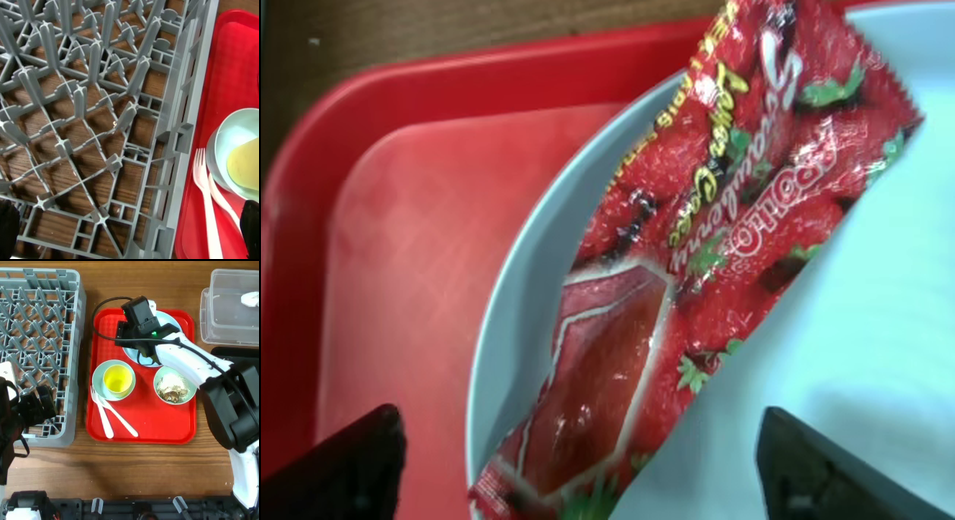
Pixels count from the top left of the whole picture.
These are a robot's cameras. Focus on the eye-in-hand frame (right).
| planar end effector move to the white plate at (936, 287) | 3.2 inches to the right, 0.8 inches up. |
| hand lateral shift for the red foil wrapper at (702, 257) | 1.0 inches to the right. |
| in-hand camera vertical offset from the gripper's centerline to the red foil wrapper at (702, 257) | 1.1 inches up. |
